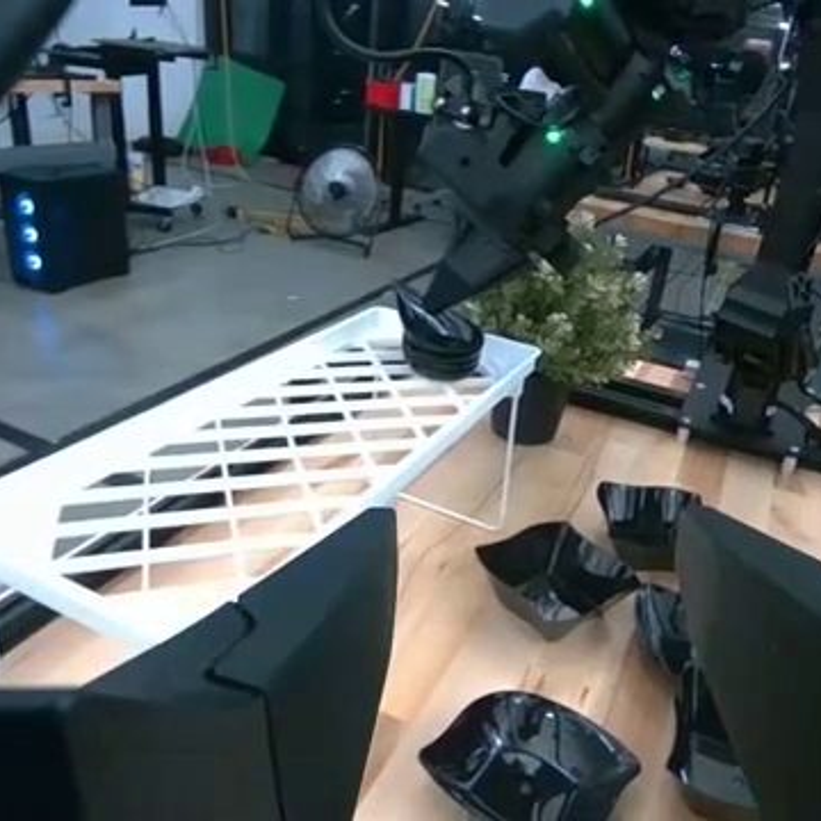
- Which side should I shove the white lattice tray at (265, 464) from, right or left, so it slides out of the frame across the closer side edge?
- right
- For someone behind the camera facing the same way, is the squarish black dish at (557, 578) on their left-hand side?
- no
